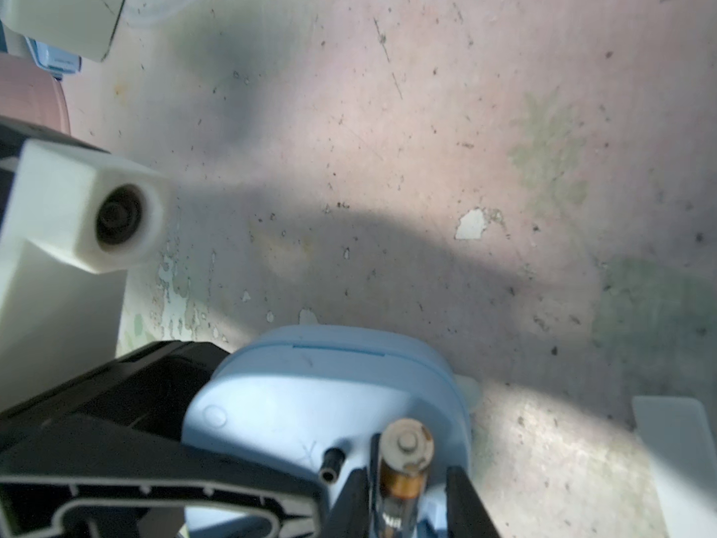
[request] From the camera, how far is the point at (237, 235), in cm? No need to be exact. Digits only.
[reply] 21
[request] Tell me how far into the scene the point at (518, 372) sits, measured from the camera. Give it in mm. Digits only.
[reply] 110
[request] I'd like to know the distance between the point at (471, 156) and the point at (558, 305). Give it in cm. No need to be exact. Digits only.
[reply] 5
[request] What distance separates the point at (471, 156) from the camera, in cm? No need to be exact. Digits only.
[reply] 11
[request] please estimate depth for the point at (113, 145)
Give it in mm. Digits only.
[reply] 296
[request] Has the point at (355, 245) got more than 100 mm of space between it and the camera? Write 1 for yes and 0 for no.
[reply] 1
